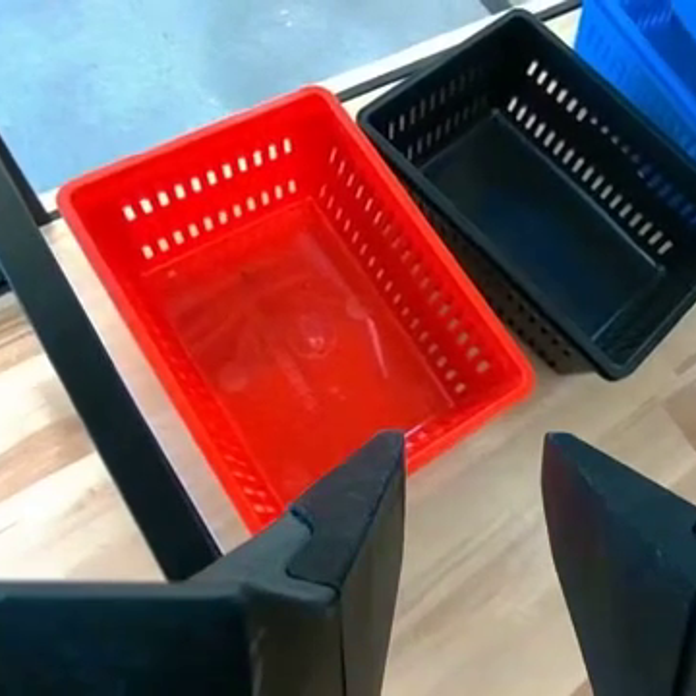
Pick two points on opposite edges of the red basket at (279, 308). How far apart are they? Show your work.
Physical span ≈ 11.6 cm
Edges: (158, 375), (424, 218)
Span in the image = √((424 − 158)² + (375 − 218)²) = 309 px
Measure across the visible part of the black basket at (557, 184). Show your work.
Physical span ≈ 16.1 cm
Edges: (416, 78), (682, 317)
Span in the image = √((682 − 416)² + (317 − 78)²) = 358 px
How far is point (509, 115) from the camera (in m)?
0.349
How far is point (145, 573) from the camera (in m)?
0.289
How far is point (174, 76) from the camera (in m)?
1.328
